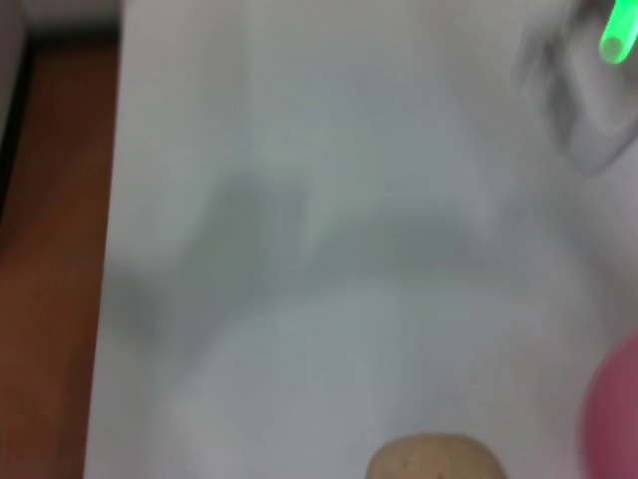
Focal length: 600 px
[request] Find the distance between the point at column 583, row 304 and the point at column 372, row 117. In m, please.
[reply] Approximately 0.257 meters.
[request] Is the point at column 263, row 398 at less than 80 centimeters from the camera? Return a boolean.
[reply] True
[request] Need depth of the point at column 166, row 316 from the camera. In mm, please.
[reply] Approximately 463 millimeters.
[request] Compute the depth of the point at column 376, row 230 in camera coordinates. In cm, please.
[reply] Approximately 51.0 centimeters.
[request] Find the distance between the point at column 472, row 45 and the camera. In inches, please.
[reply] Approximately 25.4 inches.
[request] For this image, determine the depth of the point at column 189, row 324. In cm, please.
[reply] Approximately 45.9 centimeters.
